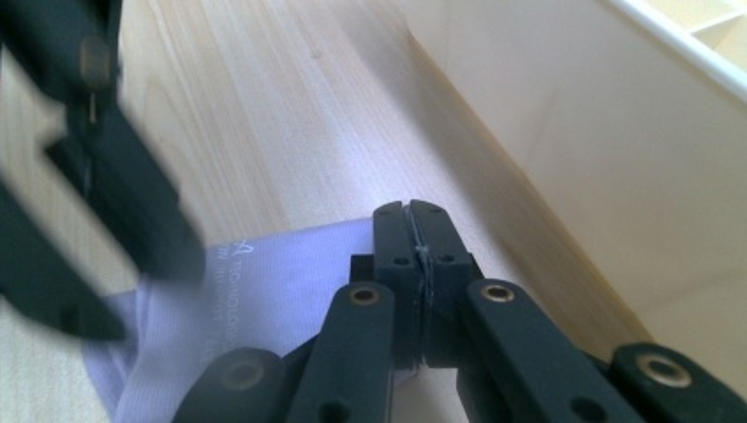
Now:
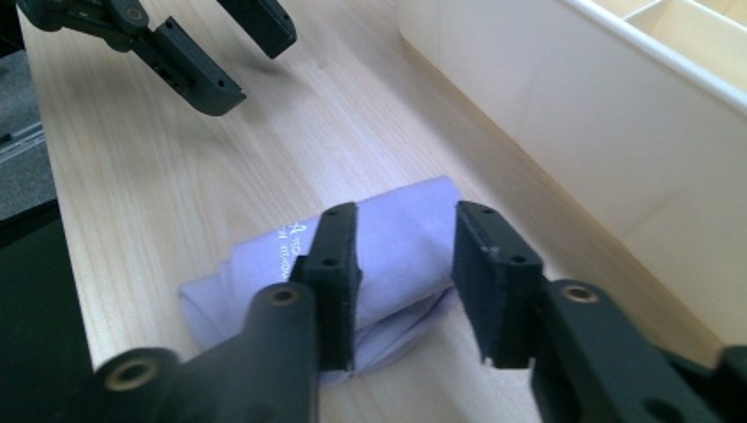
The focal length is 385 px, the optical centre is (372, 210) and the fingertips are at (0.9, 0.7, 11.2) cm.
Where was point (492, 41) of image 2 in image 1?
[506, 46]
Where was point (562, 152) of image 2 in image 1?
[577, 193]
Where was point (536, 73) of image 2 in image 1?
[556, 91]
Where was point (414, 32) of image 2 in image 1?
[422, 28]
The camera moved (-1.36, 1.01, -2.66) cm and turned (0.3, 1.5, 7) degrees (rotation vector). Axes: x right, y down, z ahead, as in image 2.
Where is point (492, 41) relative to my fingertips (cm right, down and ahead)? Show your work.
In image 1: (506, 46)
Lens distortion: small
Without the rotation = (506, 46) rotated by (-0.3, -1.5, -7) degrees = (474, 35)
Shift in x = 474 - 492 = -18 px
Pixels from centre = 474 - 372 = 102 px
Depth = (focal length * move right - pixels from centre * move ahead) / shift = (385 * (-1.36) - 102 * (-2.66)) / (-18) = (-523.6 - (-271.32)) / (-18) = -252.28 / (-18) = 14.0 cm
Right of the camera = (x - centre x) * depth / focal length = (492 - 372) * 14.0 / 385 = 4.4 cm
Down from the camera = (y - centre y) * depth / focal length = (41 - 210) * 14.0 / 385 = -6.1 cm
From the fingertips = (right, down, depth) - fingertips = (4.4, -6.1, 14.0) - (0.9, 0.7, 11.2) = (3.5, -6.8, 2.8) cm
Would closing now pinch that exact spot? no
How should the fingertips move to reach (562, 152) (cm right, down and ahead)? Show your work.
In image 1: (577, 193)
Lens distortion: small
Without the rotation = (577, 193) rotated by (-0.3, -1.5, -7) degrees = (561, 171)
Shift in y = 171 - 152 = 19 px
Pixels from centre = 171 - 210 = -39 px
Depth = (focal length * move down - pixels from centre * move ahead) / shift = (385 * 1.01 - (-39) * (-2.66)) / 19 = (388.85 - 103.74) / 19 = 285.11 / 19 = 15.0 cm
Right of the camera = (x - centre x) * depth / focal length = (562 - 372) * 15.0 / 385 = 7.4 cm
Down from the camera = (y - centre y) * depth / focal length = (152 - 210) * 15.0 / 385 = -2.3 cm
From the fingertips = (right, down, depth) - fingertips = (7.4, -2.3, 15.0) - (0.9, 0.7, 11.2) = (6.5, -3.0, 3.8) cm
Would closing now pinch that exact spot? no
